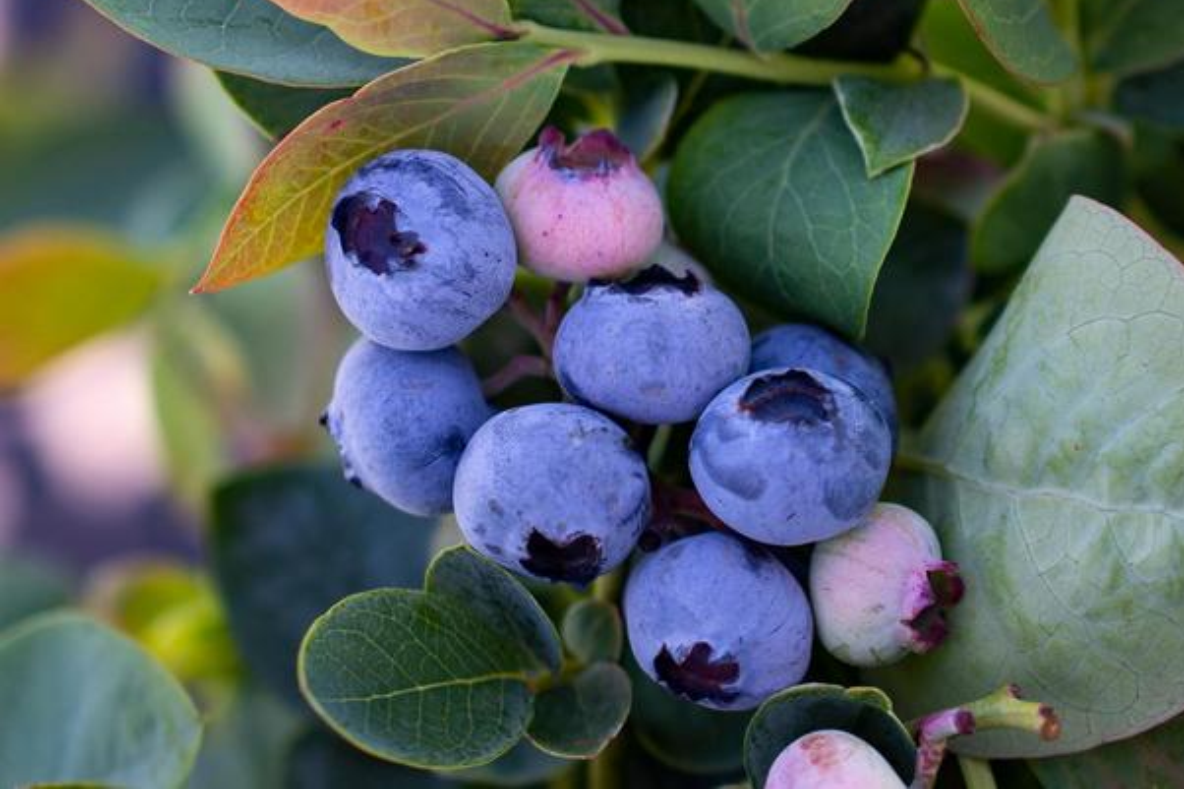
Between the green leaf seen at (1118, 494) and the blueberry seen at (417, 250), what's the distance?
57 mm
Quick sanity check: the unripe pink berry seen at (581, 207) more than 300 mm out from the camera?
No
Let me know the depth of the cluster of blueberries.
199 mm
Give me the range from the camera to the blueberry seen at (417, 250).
197 mm
